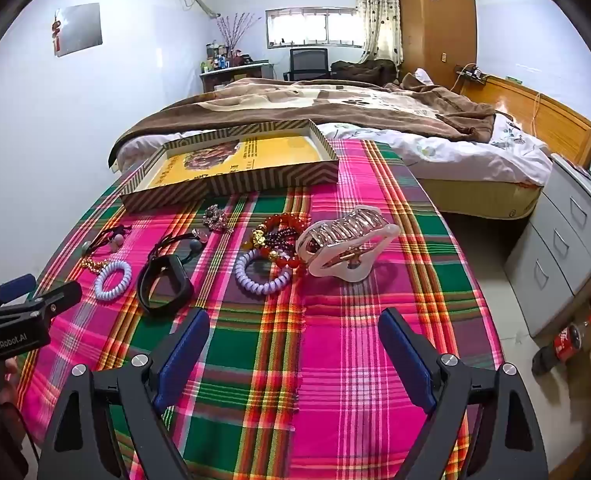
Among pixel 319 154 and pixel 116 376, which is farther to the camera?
pixel 319 154

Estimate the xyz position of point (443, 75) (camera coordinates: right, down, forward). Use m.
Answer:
(1.286, -1.438, 1.413)

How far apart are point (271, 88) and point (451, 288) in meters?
1.485

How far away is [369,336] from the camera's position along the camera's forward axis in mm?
162

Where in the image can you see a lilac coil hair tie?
(262, 278)

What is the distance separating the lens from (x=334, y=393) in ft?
0.435

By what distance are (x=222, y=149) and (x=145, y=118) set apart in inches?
27.69

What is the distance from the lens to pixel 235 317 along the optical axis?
18.0 centimetres

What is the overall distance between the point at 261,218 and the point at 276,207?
2.5cm

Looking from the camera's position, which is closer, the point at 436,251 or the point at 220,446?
the point at 220,446

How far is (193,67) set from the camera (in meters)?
1.899

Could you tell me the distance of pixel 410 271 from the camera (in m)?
0.205

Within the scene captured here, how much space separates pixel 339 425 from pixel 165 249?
242mm

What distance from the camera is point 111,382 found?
0.051 metres

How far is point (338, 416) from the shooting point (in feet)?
0.394

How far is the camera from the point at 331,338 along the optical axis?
16.4 cm

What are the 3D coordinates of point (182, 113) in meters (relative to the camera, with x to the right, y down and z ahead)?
(-0.482, -0.549, 0.840)

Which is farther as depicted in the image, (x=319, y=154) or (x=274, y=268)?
(x=319, y=154)
